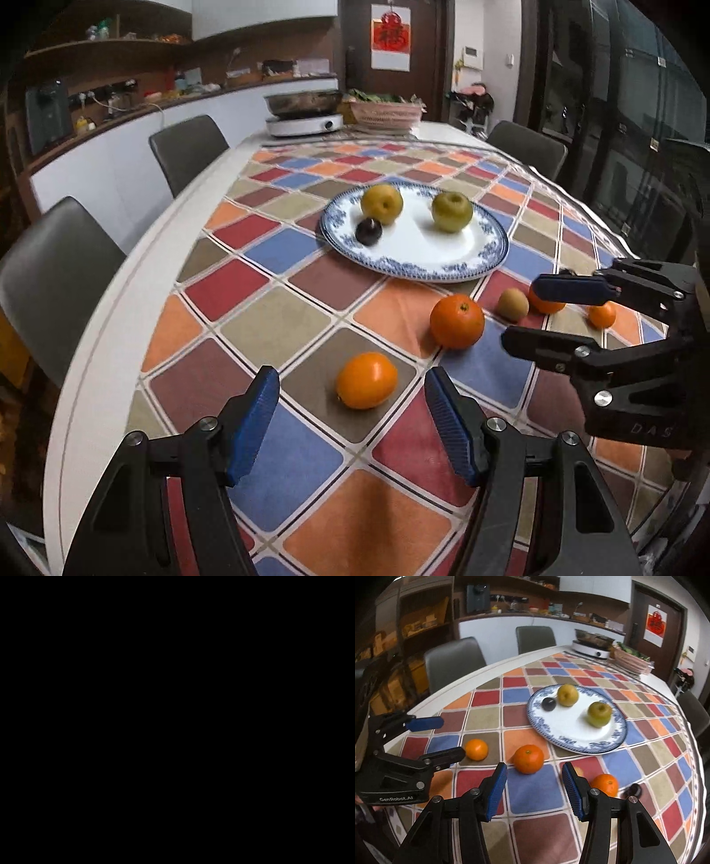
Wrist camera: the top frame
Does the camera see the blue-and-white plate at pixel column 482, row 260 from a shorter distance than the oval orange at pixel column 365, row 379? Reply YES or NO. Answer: NO
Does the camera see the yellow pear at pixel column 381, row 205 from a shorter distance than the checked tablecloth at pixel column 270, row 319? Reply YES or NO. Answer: NO
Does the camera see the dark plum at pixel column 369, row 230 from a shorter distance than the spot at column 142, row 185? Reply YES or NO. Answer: YES
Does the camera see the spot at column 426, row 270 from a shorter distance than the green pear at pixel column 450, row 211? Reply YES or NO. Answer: YES
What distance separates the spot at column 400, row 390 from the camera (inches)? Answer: 6.6 inches
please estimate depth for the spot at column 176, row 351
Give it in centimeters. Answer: 18.6 centimeters
